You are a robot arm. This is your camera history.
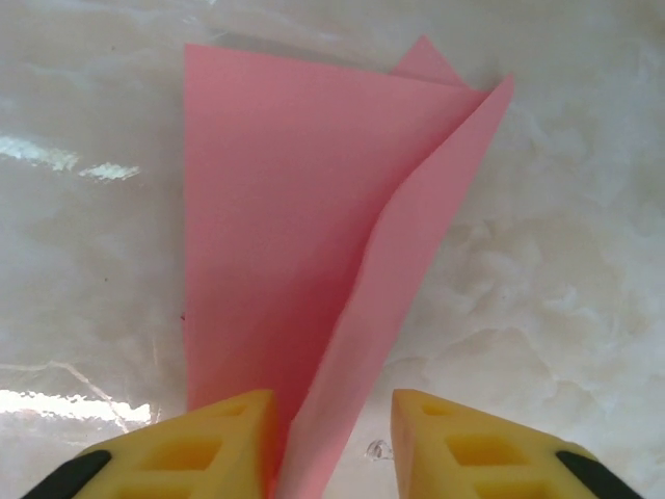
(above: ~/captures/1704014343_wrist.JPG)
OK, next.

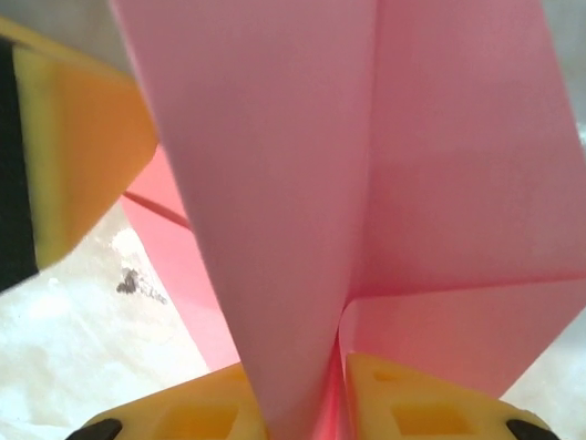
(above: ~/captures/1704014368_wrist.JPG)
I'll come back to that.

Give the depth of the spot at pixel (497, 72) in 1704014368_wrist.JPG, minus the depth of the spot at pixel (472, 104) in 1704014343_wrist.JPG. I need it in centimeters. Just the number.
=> -2.6
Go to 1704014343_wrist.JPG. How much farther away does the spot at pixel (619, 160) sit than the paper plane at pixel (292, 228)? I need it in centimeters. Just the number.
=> 2.6
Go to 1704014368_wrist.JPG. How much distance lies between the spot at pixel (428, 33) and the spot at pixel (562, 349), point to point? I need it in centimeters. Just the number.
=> 7.8
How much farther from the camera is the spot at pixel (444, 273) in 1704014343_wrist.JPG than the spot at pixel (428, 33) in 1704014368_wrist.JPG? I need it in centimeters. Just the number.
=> 3.5
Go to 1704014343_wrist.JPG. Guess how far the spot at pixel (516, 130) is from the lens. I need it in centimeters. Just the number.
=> 11.3
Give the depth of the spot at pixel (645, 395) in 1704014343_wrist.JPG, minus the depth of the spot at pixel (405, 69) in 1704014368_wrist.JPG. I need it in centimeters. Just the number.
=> 6.7
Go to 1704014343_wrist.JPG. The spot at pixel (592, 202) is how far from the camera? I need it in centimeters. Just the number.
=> 12.5
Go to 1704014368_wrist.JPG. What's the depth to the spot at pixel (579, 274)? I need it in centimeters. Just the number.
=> 9.2
